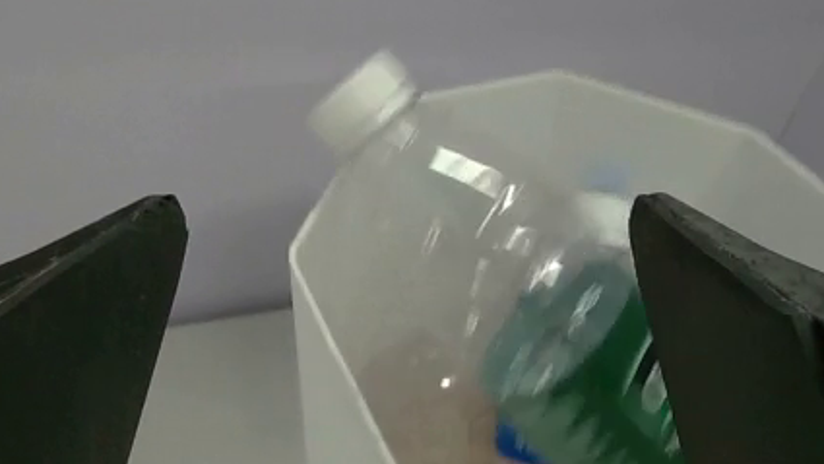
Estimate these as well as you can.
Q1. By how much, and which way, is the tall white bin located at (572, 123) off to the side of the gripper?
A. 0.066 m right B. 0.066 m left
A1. A. 0.066 m right

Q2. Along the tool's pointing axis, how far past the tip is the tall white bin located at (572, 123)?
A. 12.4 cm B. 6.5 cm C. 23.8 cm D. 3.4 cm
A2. A. 12.4 cm

